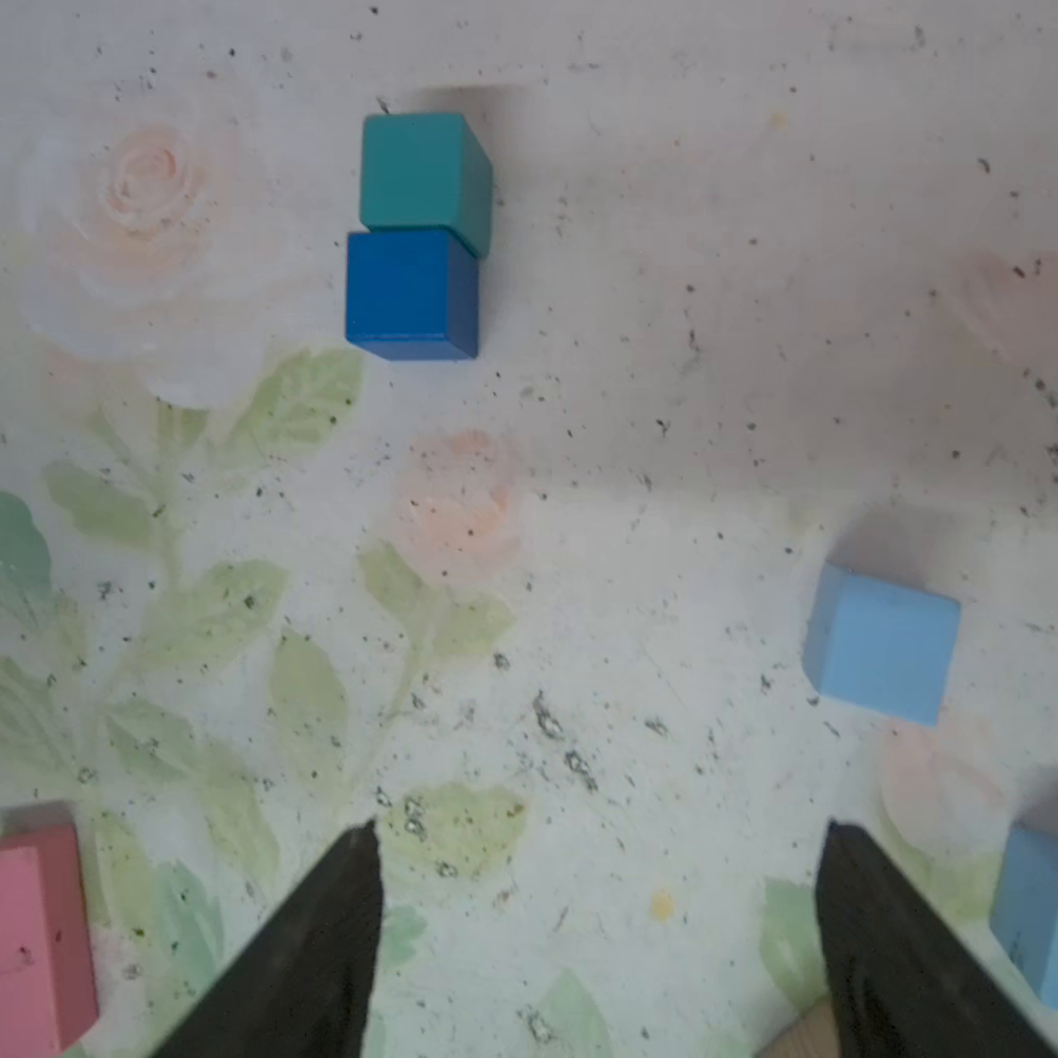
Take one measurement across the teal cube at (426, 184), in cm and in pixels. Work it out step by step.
Physical size ≈ 3.1 cm
Edge pixels: (425, 229), (430, 113)
Apparent size = sqrt((430 - 425)^2 + (229 - 113)^2) = 116 px
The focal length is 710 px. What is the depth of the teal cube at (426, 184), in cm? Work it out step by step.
Distance from the camera = focal length * physical size / apparent size = 710 * 3.1 / 116 = 19.0 cm
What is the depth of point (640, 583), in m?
0.216
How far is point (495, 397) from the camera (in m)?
0.224
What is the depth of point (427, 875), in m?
0.220
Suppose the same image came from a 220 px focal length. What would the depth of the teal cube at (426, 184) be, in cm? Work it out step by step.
Distance from the camera = focal length * physical size / apparent size = 220 * 3.1 / 116 = 5.9 cm
